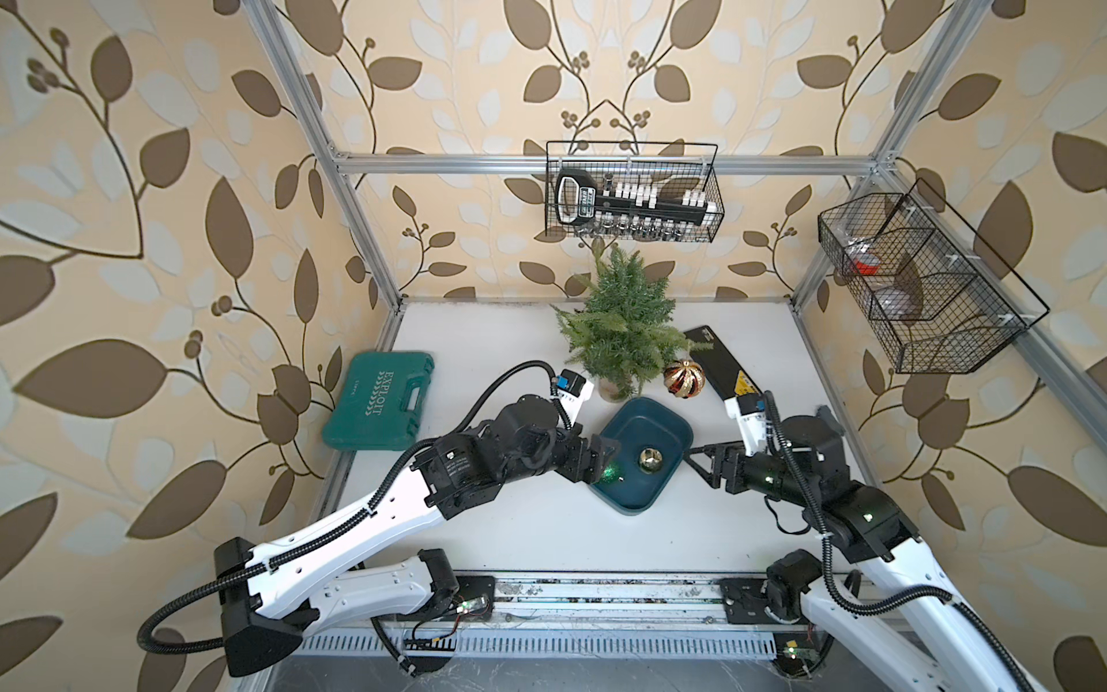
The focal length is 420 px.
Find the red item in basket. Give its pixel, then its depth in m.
(861, 269), 0.833 m
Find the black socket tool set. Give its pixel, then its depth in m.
(583, 198), 0.859 m
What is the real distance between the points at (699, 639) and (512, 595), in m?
0.330
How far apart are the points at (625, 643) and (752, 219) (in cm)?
95.8
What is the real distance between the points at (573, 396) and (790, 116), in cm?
75.4
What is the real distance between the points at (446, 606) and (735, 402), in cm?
55.7
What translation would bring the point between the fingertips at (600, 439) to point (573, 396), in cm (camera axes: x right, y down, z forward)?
-4.3, -7.9, -8.6
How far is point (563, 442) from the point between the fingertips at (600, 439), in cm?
13.0
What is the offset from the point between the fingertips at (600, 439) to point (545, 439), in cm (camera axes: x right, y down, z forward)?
-7.8, -3.9, -17.6
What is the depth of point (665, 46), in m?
0.782
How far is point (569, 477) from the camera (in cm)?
59.0
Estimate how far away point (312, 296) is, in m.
0.921
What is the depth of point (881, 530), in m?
0.486
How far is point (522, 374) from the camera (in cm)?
65.2
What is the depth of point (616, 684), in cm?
68.6
